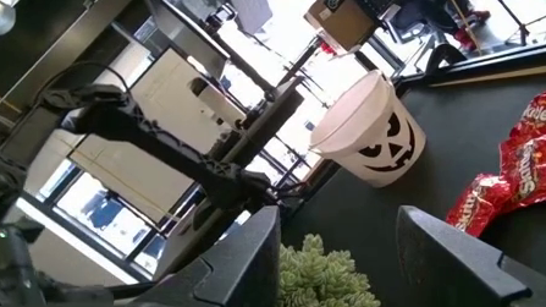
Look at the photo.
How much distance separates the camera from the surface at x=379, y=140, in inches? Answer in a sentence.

In camera coordinates, the surface at x=379, y=140 has a depth of 20.4 in.

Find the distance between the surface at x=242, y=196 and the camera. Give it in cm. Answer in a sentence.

The range from the camera to the surface at x=242, y=196 is 74.8 cm.

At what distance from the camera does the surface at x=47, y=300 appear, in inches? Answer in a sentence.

The distance from the camera to the surface at x=47, y=300 is 16.3 in.

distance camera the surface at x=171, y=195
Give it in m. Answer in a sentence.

In this image, the depth of the surface at x=171, y=195 is roughly 3.260 m.

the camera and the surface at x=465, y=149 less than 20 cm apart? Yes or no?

no

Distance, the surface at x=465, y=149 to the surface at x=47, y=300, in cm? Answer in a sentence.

The vector from the surface at x=465, y=149 to the surface at x=47, y=300 has a length of 48.1 cm.

